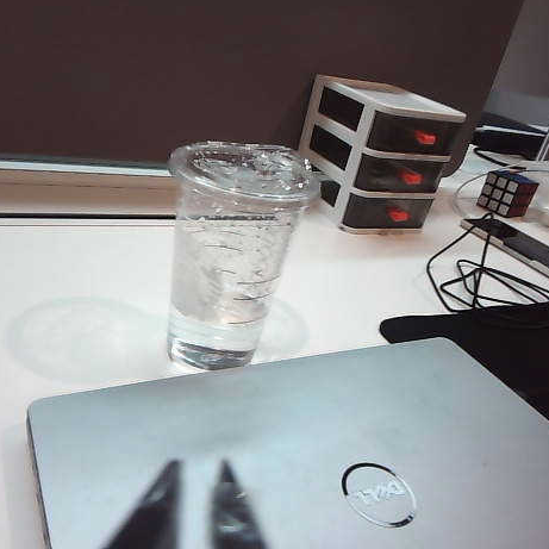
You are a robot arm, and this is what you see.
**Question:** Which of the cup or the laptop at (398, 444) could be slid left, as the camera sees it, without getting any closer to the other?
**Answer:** the cup

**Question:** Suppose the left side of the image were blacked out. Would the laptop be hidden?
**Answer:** no

